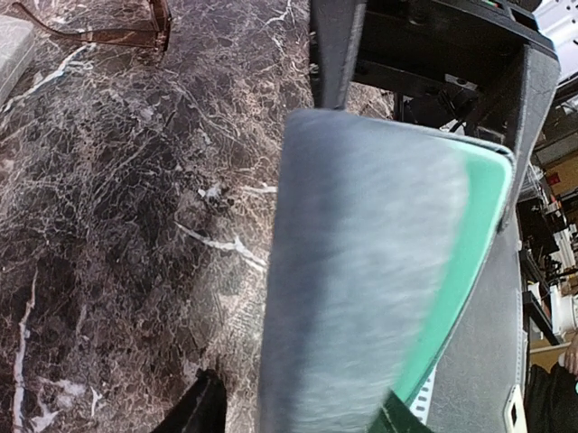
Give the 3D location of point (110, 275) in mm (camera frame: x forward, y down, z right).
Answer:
(163, 34, -101)

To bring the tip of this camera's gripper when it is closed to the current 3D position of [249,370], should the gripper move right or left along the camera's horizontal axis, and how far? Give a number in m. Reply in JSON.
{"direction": "left", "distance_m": 0.024}

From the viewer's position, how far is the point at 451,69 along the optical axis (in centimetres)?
12.7

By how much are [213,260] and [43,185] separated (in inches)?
4.90

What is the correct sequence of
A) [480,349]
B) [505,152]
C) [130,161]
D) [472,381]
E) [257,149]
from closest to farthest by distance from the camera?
1. [505,152]
2. [130,161]
3. [257,149]
4. [472,381]
5. [480,349]

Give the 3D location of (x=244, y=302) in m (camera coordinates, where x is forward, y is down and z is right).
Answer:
(0.205, 0.058, -0.025)

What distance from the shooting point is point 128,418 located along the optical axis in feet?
0.451

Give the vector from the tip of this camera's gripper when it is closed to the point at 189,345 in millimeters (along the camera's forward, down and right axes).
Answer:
(82, 25, -59)

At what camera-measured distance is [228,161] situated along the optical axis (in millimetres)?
238

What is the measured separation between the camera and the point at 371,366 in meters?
0.057

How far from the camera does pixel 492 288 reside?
1.433 ft

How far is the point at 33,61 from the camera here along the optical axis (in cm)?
16.6

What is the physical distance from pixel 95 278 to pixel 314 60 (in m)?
0.162

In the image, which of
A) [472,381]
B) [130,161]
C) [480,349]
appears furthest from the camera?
[480,349]

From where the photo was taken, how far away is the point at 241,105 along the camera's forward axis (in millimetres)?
265

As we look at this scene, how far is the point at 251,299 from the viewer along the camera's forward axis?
0.209m

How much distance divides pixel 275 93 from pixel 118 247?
0.693 feet

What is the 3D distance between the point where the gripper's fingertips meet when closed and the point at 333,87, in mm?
100

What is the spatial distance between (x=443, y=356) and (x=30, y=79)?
0.482 meters

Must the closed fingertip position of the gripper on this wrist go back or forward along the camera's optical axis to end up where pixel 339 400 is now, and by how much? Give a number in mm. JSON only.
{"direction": "back", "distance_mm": 35}

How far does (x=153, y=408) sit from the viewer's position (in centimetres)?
14.8

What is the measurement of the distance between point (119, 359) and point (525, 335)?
0.732 meters

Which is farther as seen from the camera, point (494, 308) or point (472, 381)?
point (494, 308)

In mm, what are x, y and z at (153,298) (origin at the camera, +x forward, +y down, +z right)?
(173, 49, -78)

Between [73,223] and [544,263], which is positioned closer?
[73,223]

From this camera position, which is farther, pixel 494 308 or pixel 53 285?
pixel 494 308

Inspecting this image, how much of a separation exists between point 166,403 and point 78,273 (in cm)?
9.3
